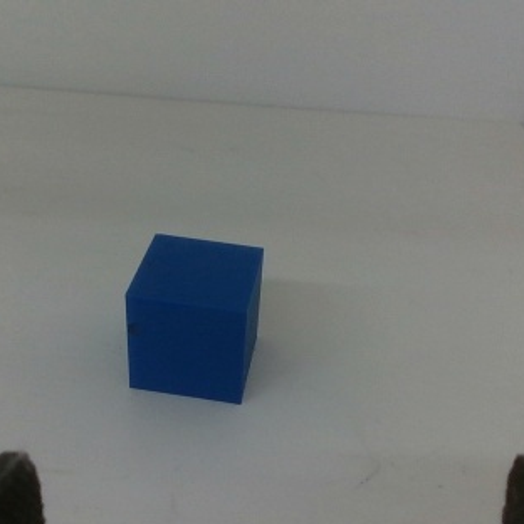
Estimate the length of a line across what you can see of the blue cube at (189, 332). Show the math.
Physical size ≈ 6.7 cm
Edges: (181, 394), (201, 241)
Size in the image = √((201 - 181)² + (394 - 241)²) = 154 px
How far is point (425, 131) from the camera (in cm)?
59.5
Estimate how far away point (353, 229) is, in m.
0.458
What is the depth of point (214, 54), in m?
0.599
